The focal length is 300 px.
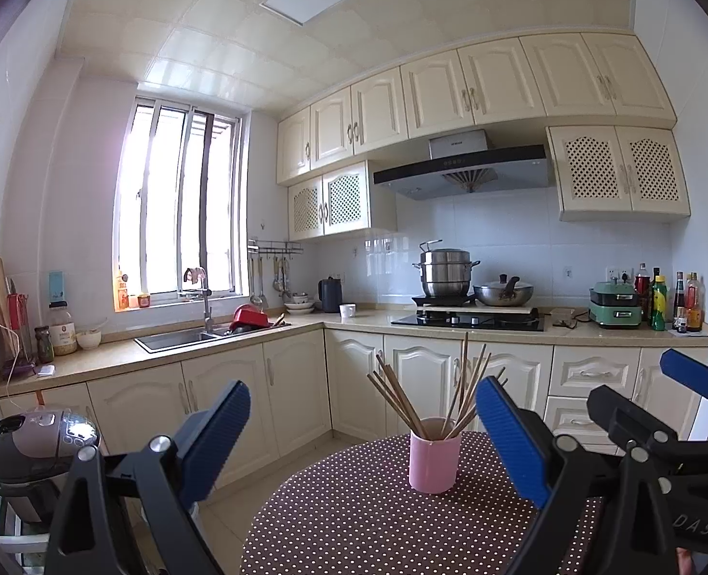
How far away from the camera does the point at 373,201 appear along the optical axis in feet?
5.92

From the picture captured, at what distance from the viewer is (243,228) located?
193.5 centimetres

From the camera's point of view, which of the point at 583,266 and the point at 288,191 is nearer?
the point at 583,266

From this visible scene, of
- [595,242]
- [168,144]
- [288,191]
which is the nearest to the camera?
[595,242]

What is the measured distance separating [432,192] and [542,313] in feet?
3.16

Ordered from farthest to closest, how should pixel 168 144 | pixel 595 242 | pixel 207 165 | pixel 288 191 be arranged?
pixel 288 191
pixel 207 165
pixel 168 144
pixel 595 242

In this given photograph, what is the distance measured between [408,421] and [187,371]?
1006mm

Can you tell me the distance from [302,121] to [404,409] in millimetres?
2136

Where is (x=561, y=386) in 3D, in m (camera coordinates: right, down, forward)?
(0.841, 0.392, 0.944)

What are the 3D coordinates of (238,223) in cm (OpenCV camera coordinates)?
(-81.3, -45.6, 195.8)

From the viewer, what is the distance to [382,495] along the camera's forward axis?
0.39 meters

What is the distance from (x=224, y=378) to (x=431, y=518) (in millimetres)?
1099

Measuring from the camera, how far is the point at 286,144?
205.6cm

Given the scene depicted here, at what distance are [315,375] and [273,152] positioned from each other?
1.68m

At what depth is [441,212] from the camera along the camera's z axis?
182.2 centimetres

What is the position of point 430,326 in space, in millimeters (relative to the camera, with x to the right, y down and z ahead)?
(362, 186, 1374)

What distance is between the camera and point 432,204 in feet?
6.09

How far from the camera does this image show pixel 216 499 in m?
1.04

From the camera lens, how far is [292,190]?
2.20m

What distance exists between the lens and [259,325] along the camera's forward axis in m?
1.56

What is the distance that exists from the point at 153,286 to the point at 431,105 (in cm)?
188.4

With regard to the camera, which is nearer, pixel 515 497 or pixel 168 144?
pixel 515 497

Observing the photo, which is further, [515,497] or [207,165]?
[207,165]
